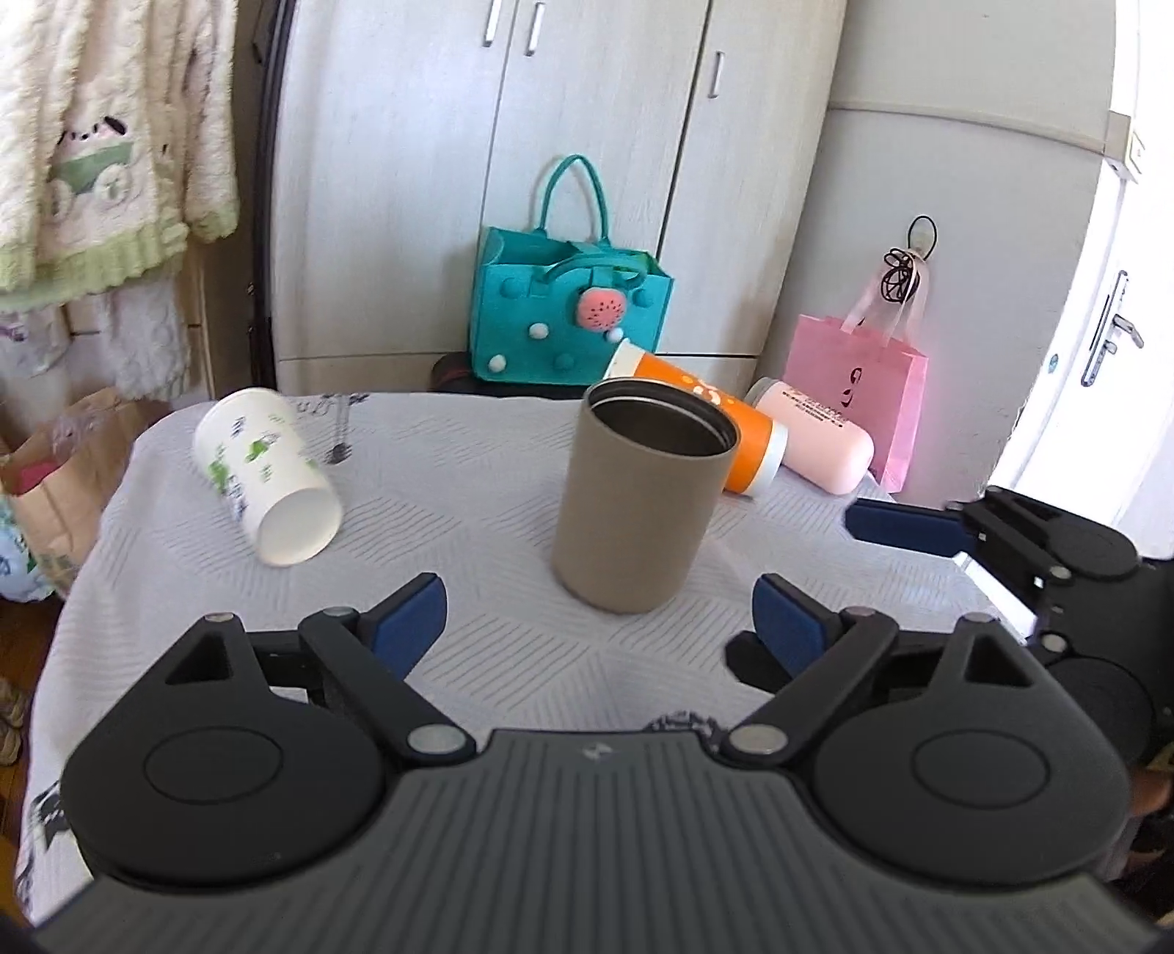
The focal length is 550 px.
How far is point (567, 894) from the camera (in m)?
0.037
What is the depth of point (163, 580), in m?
0.216
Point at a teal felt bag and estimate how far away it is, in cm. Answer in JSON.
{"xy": [566, 316], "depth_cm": 79.0}
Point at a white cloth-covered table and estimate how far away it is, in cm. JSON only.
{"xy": [456, 514], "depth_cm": 31.9}
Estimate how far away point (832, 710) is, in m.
0.064
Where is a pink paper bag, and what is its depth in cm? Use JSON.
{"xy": [859, 390], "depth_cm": 91.5}
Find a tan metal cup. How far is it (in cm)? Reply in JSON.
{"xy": [637, 500], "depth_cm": 23.6}
